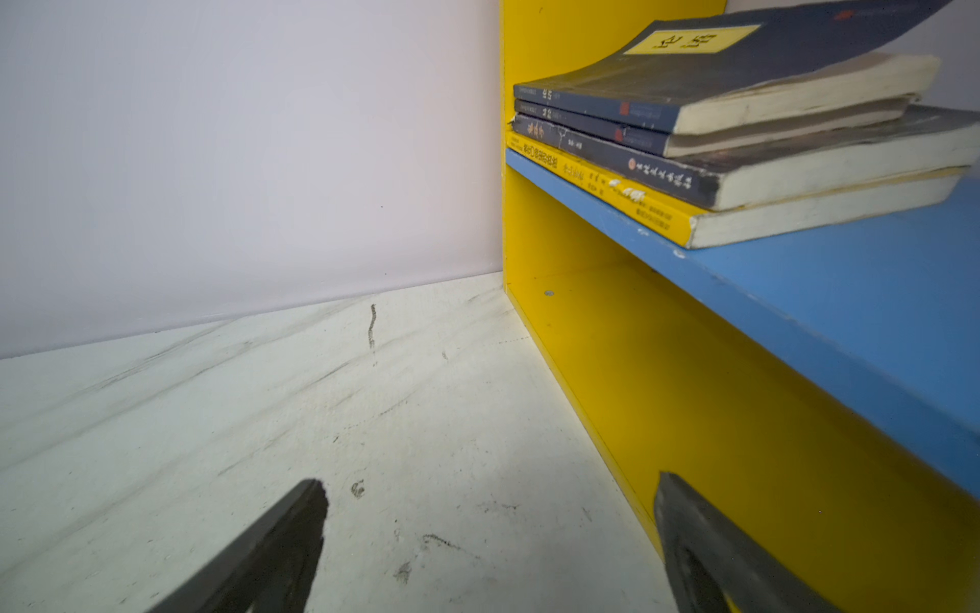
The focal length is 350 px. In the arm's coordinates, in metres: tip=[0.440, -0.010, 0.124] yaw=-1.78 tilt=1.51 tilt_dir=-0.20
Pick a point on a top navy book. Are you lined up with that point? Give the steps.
Top navy book: at (702, 47)
Going straight down, the gripper lands: below the image
Error right in the image ≈ 0.143 m
Error up in the image ≈ 0.198 m
Image right, in the arm's axes = (cos(yaw), sin(yaw)) = (cos(-1.78), sin(-1.78)) = (-0.208, -0.978)
Image up, in the arm's axes = (-sin(yaw), cos(yaw)) = (0.978, -0.208)
Move = error right * image right + error up * image up = 0.143 * (-0.208, -0.978) + 0.198 * (0.978, -0.208) = (0.164, -0.181) m
Target = tip + move = (0.440, -0.010) + (0.164, -0.181) = (0.604, -0.191) m
Distance to move = sqrt(0.164^2 + (-0.181)^2) = 0.244 m
Lined up (within 0.02 m)? 0.244 >= 0.02, so no
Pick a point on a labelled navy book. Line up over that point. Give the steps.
Labelled navy book: at (818, 162)
Going straight down, the gripper lands: below the image
Error right in the image ≈ 0.127 m
Error up in the image ≈ 0.073 m
Image right, in the arm's axes = (cos(yaw), sin(yaw)) = (cos(-1.78), sin(-1.78)) = (-0.208, -0.978)
Image up, in the arm's axes = (-sin(yaw), cos(yaw)) = (0.978, -0.208)
Move = error right * image right + error up * image up = 0.127 * (-0.208, -0.978) + 0.073 * (0.978, -0.208) = (0.045, -0.139) m
Target = tip + move = (0.440, -0.010) + (0.045, -0.139) = (0.485, -0.149) m
Distance to move = sqrt(0.045^2 + (-0.139)^2) = 0.146 m
Lined up before the move (within 0.02 m)? 0.146 >= 0.02, so no
